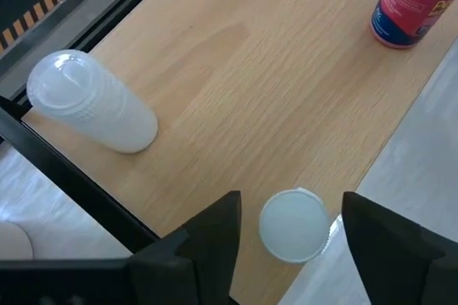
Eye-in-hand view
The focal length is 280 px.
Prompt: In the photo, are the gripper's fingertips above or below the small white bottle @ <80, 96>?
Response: below

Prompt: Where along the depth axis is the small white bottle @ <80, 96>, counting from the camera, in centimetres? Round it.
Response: 12

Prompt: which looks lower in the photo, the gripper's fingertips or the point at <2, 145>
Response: the gripper's fingertips

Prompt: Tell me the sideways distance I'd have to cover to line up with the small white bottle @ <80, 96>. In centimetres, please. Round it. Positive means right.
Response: -9

